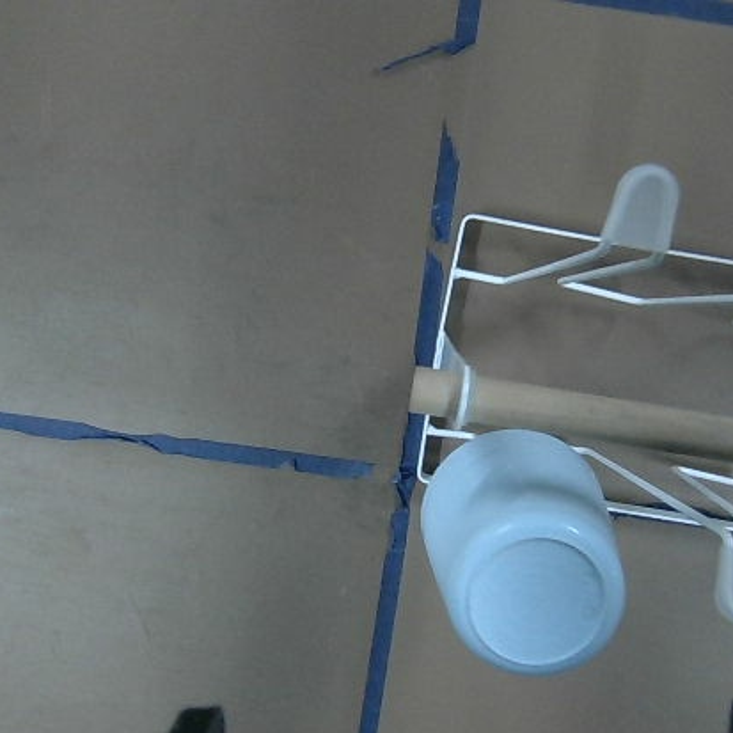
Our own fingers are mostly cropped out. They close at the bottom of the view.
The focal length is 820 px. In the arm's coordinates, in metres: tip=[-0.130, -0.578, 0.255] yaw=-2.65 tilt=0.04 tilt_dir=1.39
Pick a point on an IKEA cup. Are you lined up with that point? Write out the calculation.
IKEA cup: pixel (517, 528)
Going straight down, the gripper lands at: (459, 569)
Offset right in the picture ≈ 0.019 m
Offset up in the picture ≈ 0.014 m
Picture right, in the arm's axes = (cos(yaw), sin(yaw)) = (cos(-2.65), sin(-2.65)) = (-0.882, -0.472)
Picture up, in the arm's axes = (-sin(yaw), cos(yaw)) = (0.472, -0.882)
Move = offset right · picture right + offset up · picture up = 0.019 · (-0.882, -0.472) + 0.014 · (0.472, -0.882) = (-0.010, -0.021) m
New position = tip + move = (-0.130, -0.578) + (-0.010, -0.021) = (-0.140, -0.599) m
Distance to move = √((-0.010)² + (-0.021)²) = 0.023 m
Lined up (within 0.02 m)? 0.023 ≥ 0.02, so no
